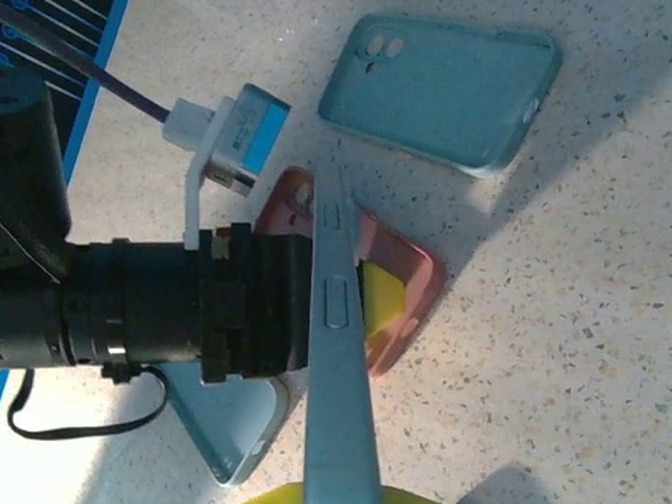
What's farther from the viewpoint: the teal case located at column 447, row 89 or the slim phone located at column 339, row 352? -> The teal case, it's more distant.
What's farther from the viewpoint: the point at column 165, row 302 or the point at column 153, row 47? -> The point at column 153, row 47, it's more distant.
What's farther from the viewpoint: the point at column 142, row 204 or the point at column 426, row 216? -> The point at column 142, row 204, it's more distant.
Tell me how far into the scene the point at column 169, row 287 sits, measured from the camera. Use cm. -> Around 25 centimeters.
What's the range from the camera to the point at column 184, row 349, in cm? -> 26 centimeters.
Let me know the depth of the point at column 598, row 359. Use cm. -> Looks like 23 centimeters.
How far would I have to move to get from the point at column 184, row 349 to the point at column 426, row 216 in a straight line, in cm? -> Looks like 14 centimeters.
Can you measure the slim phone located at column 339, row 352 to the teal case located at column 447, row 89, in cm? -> My estimate is 27 centimeters.
